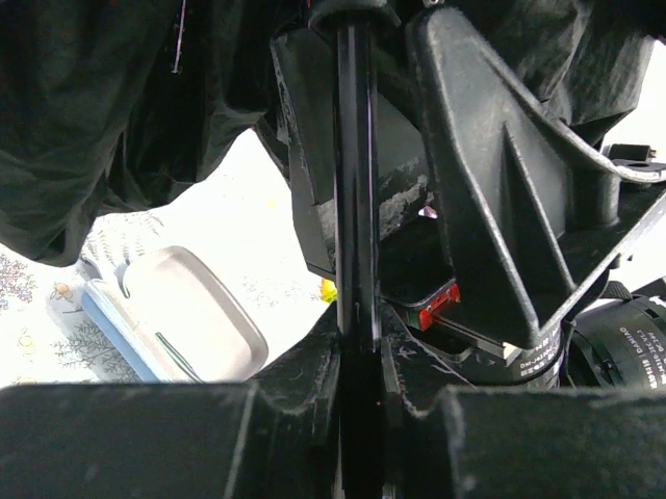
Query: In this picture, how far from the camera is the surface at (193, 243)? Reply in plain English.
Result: Looking through the camera, the surface at (193, 243) is about 59.1 centimetres away.
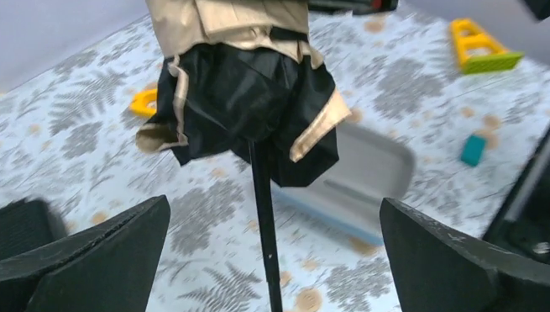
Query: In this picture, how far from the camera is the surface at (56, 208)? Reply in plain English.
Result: Looking through the camera, the surface at (56, 208) is about 48.0 centimetres away.
